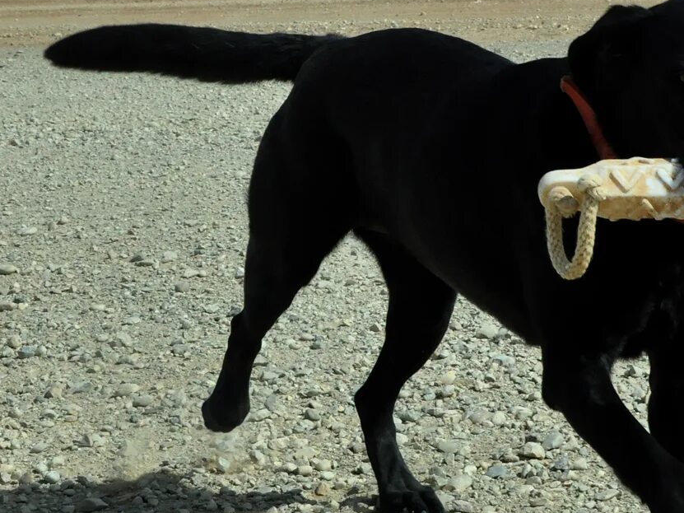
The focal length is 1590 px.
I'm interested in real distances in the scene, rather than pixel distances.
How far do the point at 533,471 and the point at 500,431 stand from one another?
41cm

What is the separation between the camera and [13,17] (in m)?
25.8

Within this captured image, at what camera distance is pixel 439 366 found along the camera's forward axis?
249 inches

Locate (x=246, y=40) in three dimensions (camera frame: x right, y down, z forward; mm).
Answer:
(-337, -764, 5636)

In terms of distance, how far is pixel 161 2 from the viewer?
26.8 m

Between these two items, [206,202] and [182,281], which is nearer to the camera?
[182,281]

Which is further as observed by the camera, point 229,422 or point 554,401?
point 229,422

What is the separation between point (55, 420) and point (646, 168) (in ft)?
10.5

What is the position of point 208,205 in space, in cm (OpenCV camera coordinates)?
(-77, -30, 933)

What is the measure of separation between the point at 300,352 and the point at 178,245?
1.99m

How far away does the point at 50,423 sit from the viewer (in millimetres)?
5944

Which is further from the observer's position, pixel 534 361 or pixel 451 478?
pixel 534 361

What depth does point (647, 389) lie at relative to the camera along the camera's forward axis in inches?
233

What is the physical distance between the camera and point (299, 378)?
627cm

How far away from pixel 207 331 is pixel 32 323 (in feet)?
2.83

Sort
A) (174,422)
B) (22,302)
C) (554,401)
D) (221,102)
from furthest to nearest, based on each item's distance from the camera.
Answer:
1. (221,102)
2. (22,302)
3. (174,422)
4. (554,401)

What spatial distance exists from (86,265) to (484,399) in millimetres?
2875

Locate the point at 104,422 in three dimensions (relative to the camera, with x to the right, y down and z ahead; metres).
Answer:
(-0.87, 0.61, 5.92)

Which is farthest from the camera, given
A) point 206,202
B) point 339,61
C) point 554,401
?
point 206,202

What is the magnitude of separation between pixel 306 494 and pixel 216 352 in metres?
1.38

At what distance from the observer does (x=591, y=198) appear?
337cm

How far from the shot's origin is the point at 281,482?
5380 millimetres

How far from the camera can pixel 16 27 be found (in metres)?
23.9
